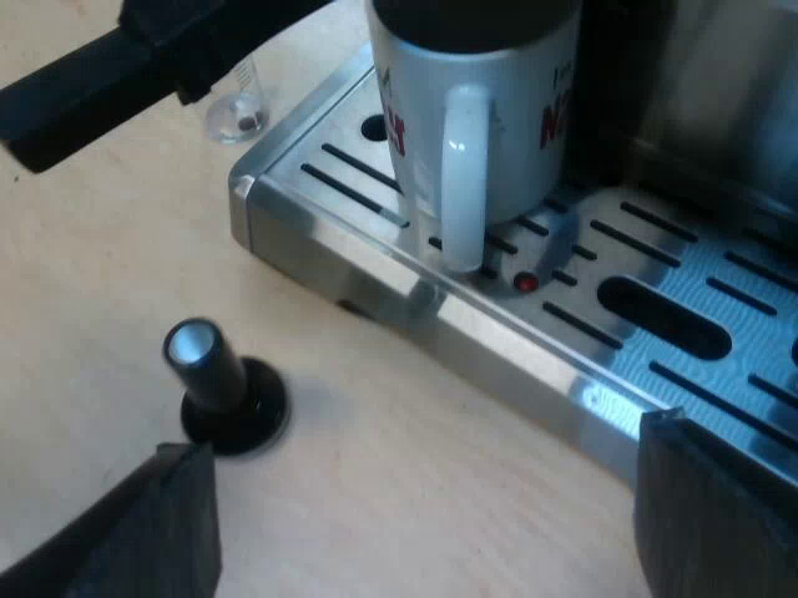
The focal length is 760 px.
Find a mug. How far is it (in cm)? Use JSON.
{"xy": [475, 100], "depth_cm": 26.7}
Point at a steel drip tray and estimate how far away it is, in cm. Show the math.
Position in the image: (611, 308)
Opposite edges: (478, 384), (598, 189)
Apparent size = √((598 − 478)² + (384 − 189)²) = 229 px
Physical size ≈ 10.4 cm
Distance from the camera = focal length × physical size ÷ apparent size = 760 × 10.4 ÷ 229 = 34.5 cm
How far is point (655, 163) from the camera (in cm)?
35.1
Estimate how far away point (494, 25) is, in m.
0.27
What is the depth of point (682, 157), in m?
0.35
